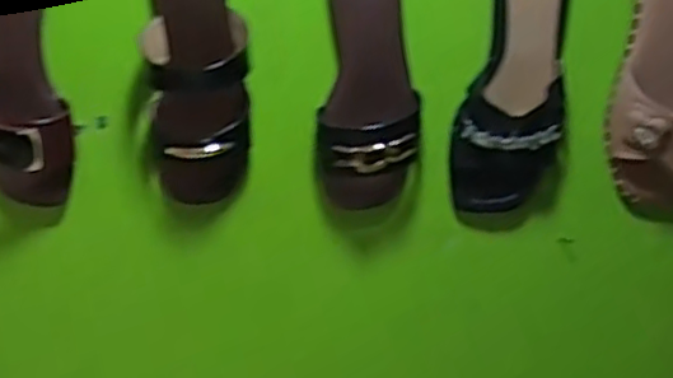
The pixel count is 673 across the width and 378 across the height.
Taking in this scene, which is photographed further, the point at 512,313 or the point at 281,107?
the point at 512,313

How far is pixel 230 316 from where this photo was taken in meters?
0.850

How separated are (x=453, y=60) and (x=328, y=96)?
11.4 centimetres

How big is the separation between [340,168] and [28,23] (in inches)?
11.37

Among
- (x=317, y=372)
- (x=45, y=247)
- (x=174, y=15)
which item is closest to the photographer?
(x=174, y=15)

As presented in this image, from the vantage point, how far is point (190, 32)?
0.699 metres

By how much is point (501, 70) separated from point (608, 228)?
207mm

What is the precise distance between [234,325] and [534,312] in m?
0.300

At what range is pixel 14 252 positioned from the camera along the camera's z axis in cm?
80.1

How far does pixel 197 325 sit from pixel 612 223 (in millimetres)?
418

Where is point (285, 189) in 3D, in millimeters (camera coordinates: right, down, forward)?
(-46, 0, 775)

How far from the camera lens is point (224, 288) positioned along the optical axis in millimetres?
836

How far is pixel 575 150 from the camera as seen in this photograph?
31.28 inches

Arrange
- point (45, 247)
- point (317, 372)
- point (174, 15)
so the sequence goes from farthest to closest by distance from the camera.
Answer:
1. point (317, 372)
2. point (45, 247)
3. point (174, 15)

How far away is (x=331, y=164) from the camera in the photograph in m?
0.750

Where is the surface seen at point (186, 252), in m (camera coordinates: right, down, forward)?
(-0.144, 0.061, 0.816)

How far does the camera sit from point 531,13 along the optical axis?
0.719 m

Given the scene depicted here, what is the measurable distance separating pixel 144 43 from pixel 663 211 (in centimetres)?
50.5

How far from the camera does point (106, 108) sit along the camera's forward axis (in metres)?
0.747

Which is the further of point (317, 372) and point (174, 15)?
point (317, 372)

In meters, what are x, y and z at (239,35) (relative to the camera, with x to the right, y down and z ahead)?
(-0.079, -0.127, 0.700)

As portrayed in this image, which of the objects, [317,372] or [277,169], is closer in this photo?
[277,169]

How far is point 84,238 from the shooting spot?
795mm
